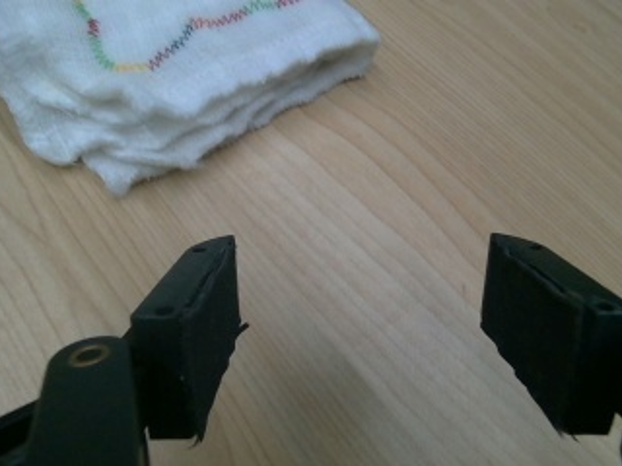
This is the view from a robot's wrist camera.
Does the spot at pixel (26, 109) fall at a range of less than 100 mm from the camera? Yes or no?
no
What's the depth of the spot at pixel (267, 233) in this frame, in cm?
15.1 cm from the camera.
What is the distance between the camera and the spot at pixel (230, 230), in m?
0.149 m or so.
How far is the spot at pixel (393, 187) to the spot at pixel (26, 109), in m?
About 0.135 m, straight-line.
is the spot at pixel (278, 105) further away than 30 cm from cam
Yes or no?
no
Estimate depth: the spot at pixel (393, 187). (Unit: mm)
Roughly 171 mm.
